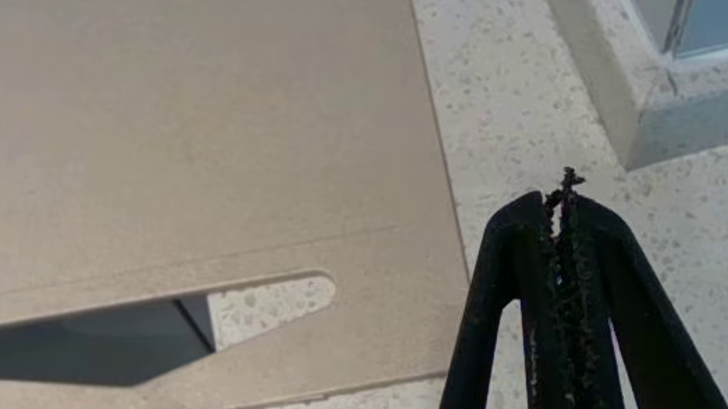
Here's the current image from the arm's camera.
I want the one farther from the camera, the point at (666, 98) or the off-white plastic cutting board at (132, 74).
A: the off-white plastic cutting board at (132, 74) B: the point at (666, 98)
A

nearer the camera? the point at (710, 256) or the point at (116, 164)
A: the point at (710, 256) B: the point at (116, 164)
A

Camera-to-point at (326, 203) range?
A: 584 mm B: 366 mm C: 931 mm D: 229 mm
B

The point at (716, 207) is how far from the camera?
A: 342 mm B: 221 mm C: 529 mm D: 142 mm
A

